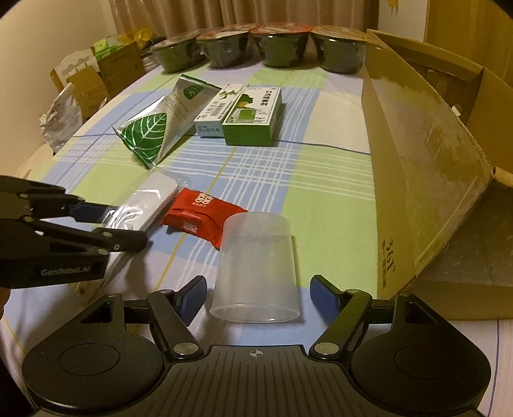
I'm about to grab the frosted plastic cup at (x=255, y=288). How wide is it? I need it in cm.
Approx. 4.4 centimeters
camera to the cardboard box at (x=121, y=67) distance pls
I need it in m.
Approx. 0.934 meters
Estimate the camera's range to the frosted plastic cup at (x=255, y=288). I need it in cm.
Approx. 12.2 centimeters
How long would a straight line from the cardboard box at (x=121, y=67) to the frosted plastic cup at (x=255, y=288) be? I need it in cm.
Approx. 137.2 centimeters
